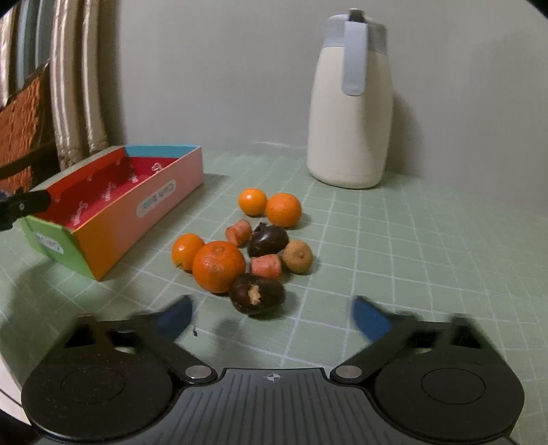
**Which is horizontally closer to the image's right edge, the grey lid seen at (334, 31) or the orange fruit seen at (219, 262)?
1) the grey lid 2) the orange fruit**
1

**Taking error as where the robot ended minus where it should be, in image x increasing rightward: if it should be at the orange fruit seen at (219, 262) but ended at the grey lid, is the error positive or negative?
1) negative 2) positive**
2

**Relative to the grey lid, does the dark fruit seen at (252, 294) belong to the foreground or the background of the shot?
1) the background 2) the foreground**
2

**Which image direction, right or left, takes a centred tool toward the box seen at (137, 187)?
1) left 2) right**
1

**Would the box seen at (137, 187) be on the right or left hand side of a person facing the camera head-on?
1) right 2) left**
1

